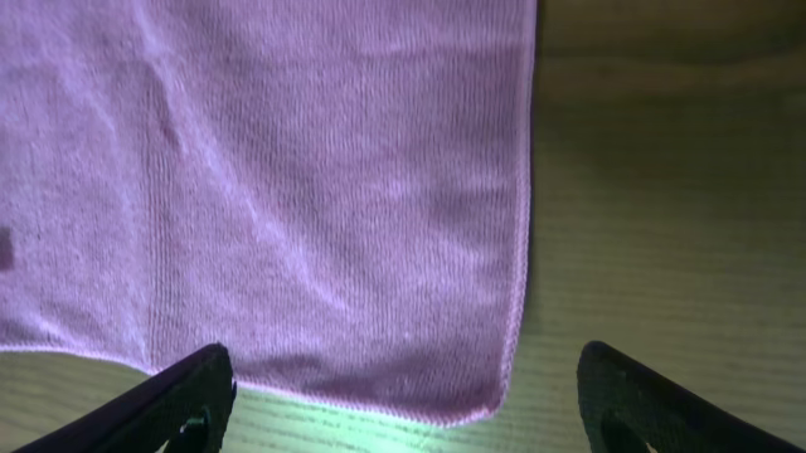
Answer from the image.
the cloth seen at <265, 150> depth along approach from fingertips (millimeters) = 95
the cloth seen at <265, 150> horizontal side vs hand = left
